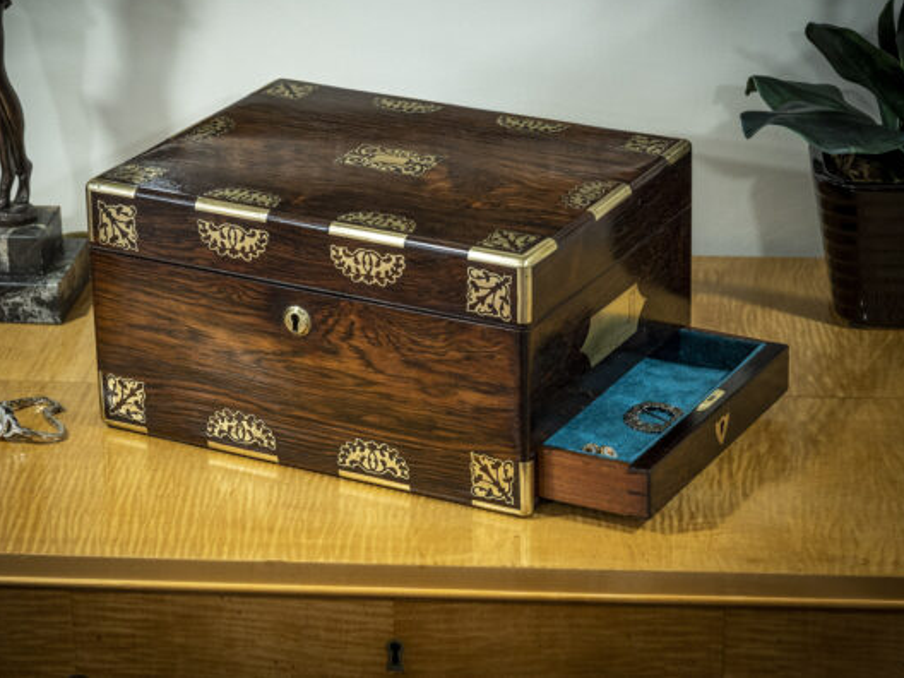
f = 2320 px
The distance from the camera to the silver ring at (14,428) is 1.43 m.
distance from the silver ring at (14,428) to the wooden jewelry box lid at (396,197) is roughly 0.28 m
